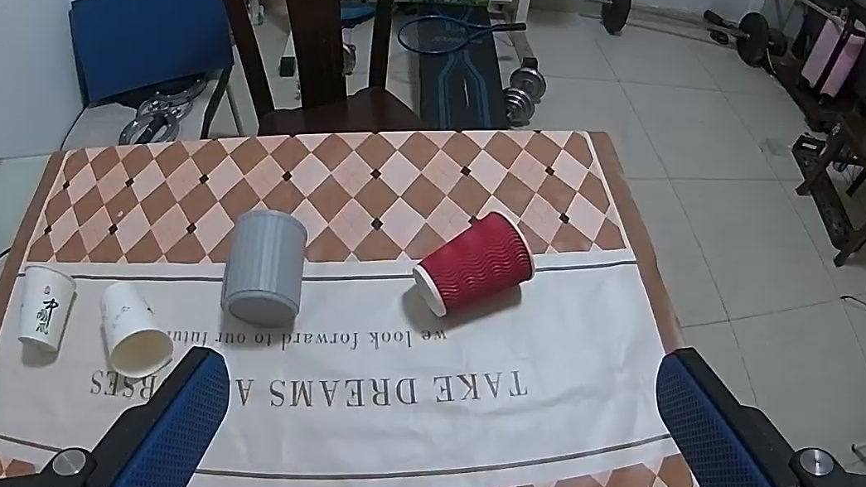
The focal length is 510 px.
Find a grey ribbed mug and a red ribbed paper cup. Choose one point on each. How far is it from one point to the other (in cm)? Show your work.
Grey ribbed mug: pixel (264, 268), depth ~ 48.3 cm
Red ribbed paper cup: pixel (473, 272), depth ~ 51.9 cm
Gap in the image plane ~ 20.8 cm
Depth gap = 51.9 - 48.3 = 3.6 cm
Straight-line distance = sqrt(gap in the image plane**2 + depth gap**2) = sqrt(20.8**2 + 3.6**2) = 21.1 cm
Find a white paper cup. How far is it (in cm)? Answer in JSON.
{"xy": [135, 326], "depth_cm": 43.4}
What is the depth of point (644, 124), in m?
1.947
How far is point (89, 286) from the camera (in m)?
0.524
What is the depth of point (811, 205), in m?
1.759
